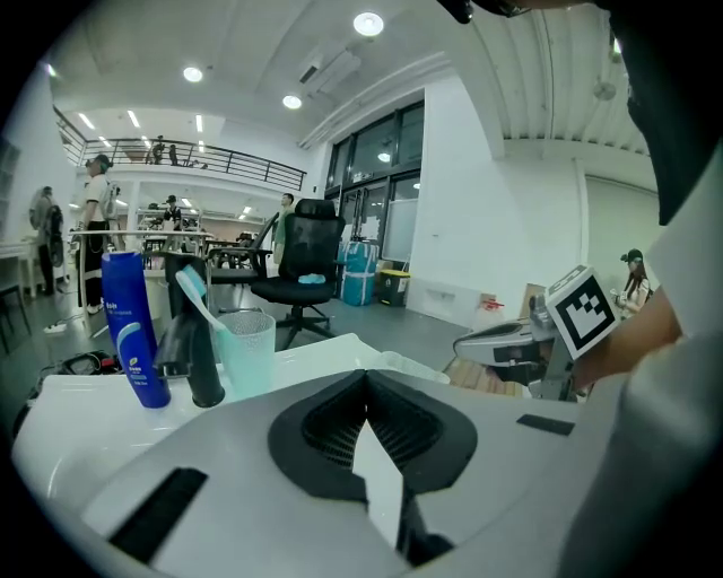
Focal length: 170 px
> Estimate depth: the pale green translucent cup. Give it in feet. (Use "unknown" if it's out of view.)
0.6 feet
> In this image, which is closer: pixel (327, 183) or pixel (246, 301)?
pixel (246, 301)
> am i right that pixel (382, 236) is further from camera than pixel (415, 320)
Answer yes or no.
yes
